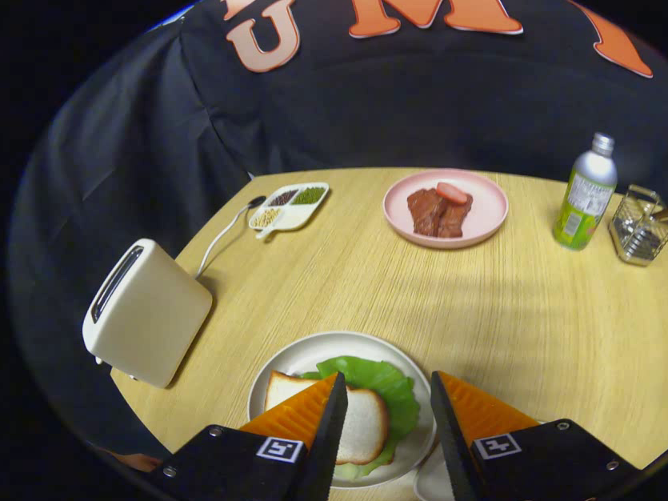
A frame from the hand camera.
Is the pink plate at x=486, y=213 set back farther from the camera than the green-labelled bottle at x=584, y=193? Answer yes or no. Yes
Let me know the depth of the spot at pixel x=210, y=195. 98.3 cm
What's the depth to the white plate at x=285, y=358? 27.8 cm
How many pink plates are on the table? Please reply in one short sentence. There is one pink plate on the table.
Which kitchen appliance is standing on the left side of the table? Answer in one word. Toaster
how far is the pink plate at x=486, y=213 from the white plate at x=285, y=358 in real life 38.4 cm
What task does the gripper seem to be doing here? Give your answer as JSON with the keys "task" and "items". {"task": "making a sandwich", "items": ["bread", "lettuce", "plate"]}
